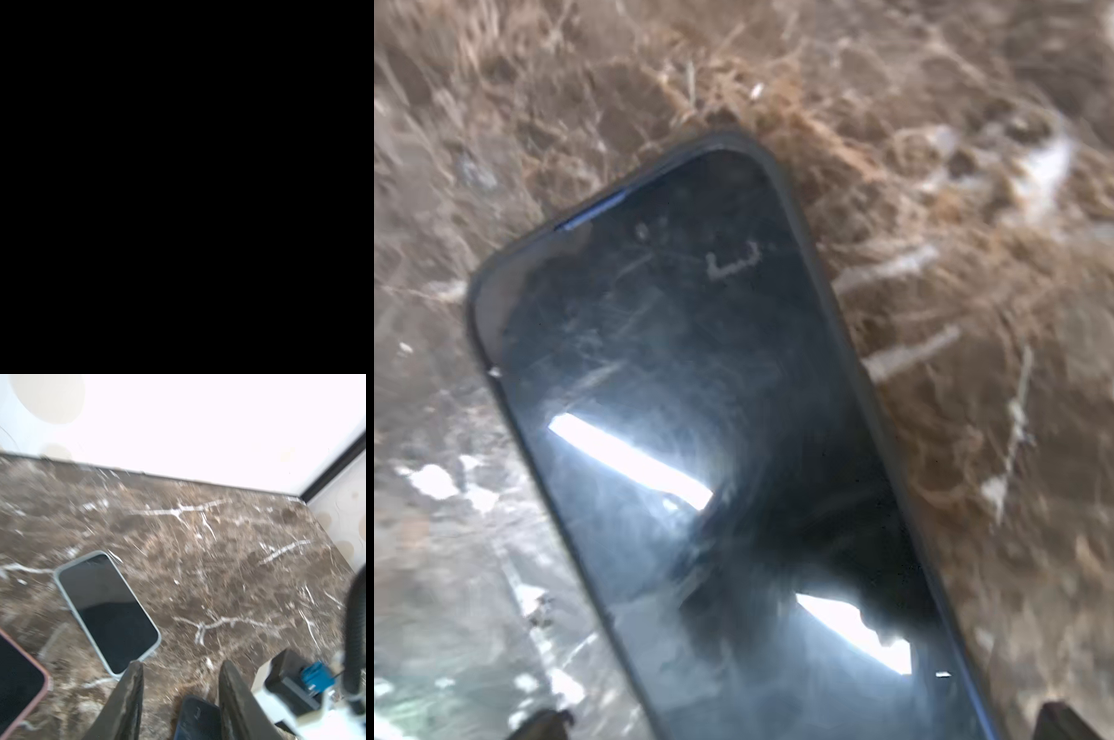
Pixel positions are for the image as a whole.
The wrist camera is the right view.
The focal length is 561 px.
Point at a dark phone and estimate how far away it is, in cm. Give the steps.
Position in the image: (737, 512)
Edge pixels: (591, 603), (901, 472)
Size in the image = sqrt((901 - 591)^2 + (603 - 472)^2) = 337 px
Physical size: about 7.3 cm
Depth = focal length * physical size / size in the image = 561 * 7.3 / 337 = 12.2 cm
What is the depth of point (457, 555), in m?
0.136
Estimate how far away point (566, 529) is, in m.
0.121
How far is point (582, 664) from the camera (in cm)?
13.7
